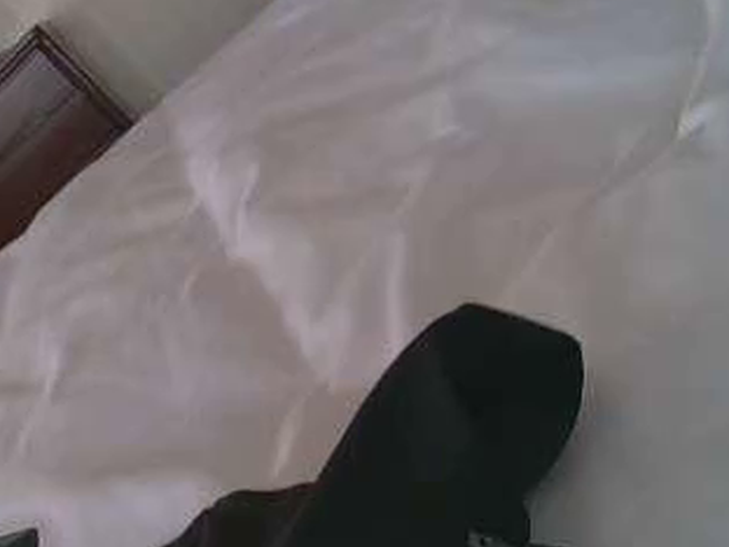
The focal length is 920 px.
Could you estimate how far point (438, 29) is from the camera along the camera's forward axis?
683mm

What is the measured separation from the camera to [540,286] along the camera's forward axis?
35.1cm

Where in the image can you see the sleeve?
(435, 452)

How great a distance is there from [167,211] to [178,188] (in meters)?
0.038

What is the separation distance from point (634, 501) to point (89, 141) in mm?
2910

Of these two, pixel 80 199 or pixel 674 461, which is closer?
pixel 674 461

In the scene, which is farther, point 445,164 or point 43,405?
point 43,405

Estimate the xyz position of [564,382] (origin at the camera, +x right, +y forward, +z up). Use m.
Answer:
(0.056, 0.272, -0.031)

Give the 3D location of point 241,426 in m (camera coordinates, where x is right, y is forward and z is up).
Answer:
(-0.061, 0.451, -0.076)

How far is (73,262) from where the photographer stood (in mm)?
950

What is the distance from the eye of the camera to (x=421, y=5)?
2.521ft

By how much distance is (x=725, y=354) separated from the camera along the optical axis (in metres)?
0.266

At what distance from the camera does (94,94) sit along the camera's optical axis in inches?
115.00

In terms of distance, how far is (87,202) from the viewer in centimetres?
117.5

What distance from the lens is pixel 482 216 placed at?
0.438 metres

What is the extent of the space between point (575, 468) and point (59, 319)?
637mm

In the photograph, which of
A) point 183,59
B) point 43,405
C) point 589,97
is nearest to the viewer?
point 589,97

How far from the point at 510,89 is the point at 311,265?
14.1 cm
